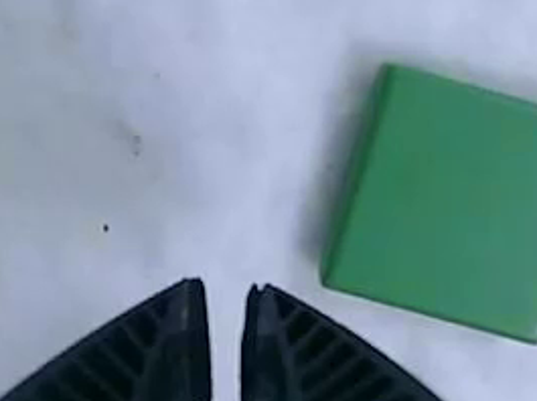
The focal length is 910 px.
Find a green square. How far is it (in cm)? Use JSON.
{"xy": [469, 203], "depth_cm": 13.8}
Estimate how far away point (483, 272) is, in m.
0.140
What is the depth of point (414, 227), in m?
0.139
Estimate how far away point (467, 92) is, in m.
0.135
